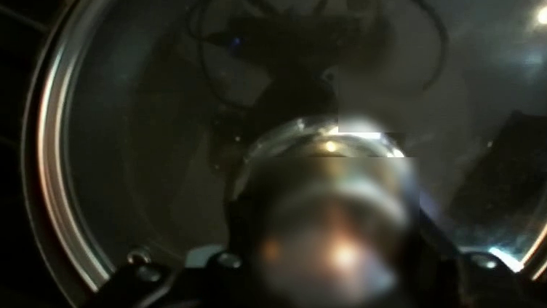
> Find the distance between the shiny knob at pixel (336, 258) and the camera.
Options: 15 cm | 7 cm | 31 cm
15 cm
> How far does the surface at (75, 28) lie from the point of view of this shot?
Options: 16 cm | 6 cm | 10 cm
16 cm
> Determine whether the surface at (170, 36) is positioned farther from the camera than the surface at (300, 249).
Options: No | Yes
Yes
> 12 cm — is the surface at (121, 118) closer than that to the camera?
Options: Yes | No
No
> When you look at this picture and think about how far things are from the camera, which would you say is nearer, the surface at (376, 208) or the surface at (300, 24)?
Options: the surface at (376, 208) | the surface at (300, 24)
the surface at (376, 208)
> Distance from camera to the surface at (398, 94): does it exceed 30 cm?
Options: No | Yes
No
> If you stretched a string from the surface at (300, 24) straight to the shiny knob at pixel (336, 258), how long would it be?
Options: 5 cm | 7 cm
7 cm
